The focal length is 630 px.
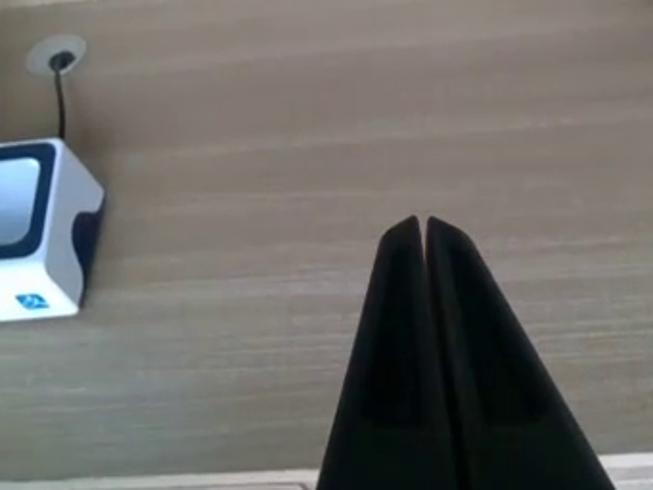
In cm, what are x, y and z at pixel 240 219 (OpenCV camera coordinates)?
(-6.4, -1.9, 47.9)

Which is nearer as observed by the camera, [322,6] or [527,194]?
[527,194]

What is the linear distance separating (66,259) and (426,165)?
10.52 inches

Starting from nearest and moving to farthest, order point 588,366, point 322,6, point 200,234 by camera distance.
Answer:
point 588,366, point 200,234, point 322,6

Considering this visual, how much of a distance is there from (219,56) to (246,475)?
1.240ft

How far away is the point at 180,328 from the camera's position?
435mm

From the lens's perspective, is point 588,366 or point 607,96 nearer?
point 588,366

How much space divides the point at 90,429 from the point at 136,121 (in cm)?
27.0

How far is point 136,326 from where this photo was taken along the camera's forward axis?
0.441 m

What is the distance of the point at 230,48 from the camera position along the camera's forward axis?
0.590 meters

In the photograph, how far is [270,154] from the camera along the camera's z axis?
1.677ft

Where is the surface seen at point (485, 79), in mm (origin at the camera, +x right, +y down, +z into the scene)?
(134, -138, 524)

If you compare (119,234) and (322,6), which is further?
(322,6)

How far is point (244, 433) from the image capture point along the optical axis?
1.269 ft

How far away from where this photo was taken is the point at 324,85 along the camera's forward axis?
54.6 centimetres

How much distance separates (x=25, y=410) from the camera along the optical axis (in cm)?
41.8

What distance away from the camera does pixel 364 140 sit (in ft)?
1.656

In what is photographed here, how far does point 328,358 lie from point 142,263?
0.528 ft

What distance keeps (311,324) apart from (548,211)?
0.188 metres

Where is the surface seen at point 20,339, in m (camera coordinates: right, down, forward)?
(-0.213, 0.067, 0.449)

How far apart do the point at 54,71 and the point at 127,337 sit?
0.303m

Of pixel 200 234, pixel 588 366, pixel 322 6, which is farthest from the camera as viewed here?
pixel 322 6

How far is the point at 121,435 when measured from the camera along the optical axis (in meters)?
0.398
